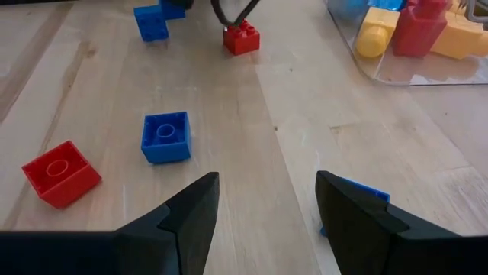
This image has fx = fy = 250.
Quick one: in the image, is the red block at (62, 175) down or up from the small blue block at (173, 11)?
Down
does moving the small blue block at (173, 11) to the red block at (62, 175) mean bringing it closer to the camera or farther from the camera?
Closer
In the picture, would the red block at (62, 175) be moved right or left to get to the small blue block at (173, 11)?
Right
